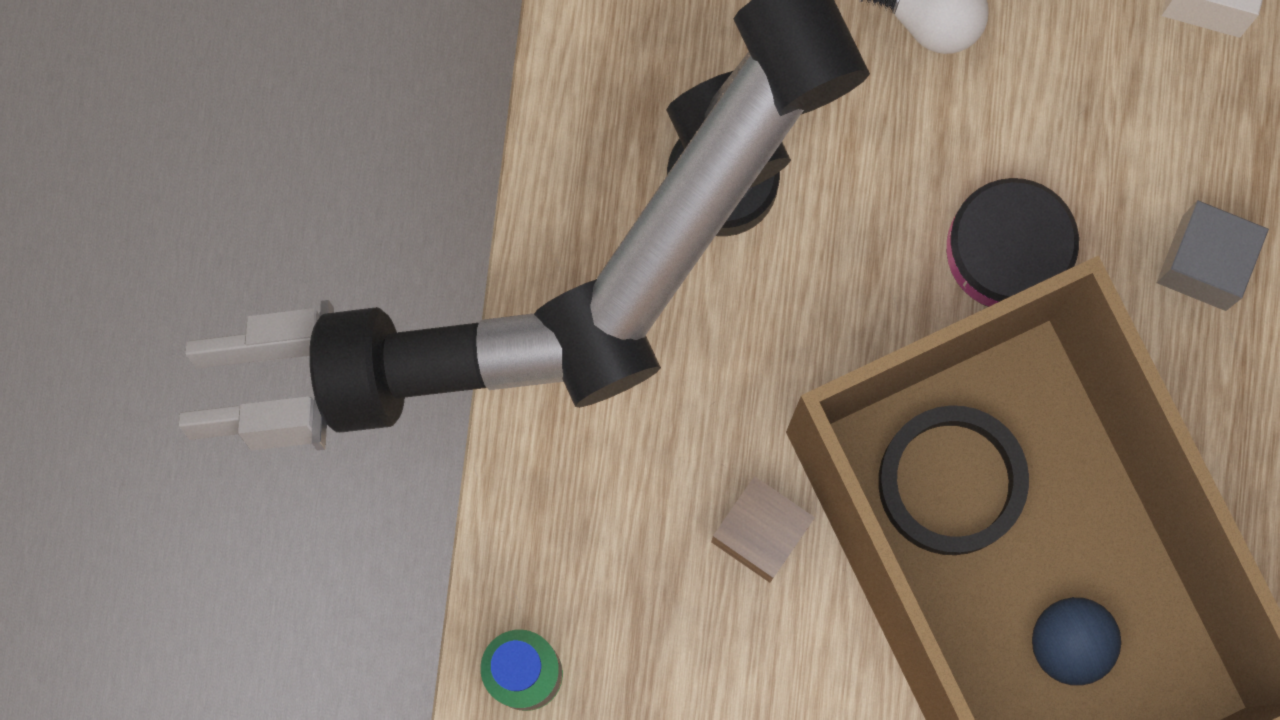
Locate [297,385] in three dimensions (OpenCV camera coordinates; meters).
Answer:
(-0.326, 0.024, 2.438)

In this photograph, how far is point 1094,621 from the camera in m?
1.627

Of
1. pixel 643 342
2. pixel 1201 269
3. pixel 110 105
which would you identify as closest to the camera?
pixel 643 342

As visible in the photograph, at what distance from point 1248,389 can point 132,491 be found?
1144mm

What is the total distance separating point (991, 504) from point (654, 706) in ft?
0.850

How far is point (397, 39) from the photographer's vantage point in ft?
8.174

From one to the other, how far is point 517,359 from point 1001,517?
1.138 feet

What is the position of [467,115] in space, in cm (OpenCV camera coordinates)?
(-16.7, -23.7, 247.9)

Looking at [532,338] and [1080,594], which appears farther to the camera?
[1080,594]

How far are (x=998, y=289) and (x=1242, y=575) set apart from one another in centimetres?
26.4

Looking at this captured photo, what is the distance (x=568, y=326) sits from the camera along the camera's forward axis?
5.041ft

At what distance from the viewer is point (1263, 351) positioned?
1.711m

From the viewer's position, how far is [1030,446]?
169.8 centimetres

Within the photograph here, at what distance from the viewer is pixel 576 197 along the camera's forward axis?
5.670ft

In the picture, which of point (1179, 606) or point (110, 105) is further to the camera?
point (110, 105)

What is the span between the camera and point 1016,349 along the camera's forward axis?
1708 mm

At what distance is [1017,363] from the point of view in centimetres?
170.7
